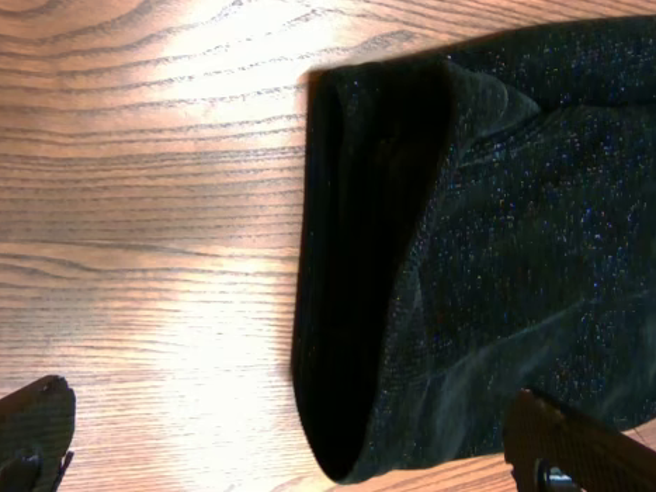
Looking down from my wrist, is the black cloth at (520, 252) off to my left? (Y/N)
N

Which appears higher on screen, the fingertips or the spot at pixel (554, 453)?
the fingertips

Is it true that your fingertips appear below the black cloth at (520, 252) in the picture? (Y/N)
Y

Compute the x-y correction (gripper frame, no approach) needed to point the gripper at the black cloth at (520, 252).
5.7 inches right, 2.4 inches down

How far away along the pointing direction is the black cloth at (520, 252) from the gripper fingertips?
7.2 inches

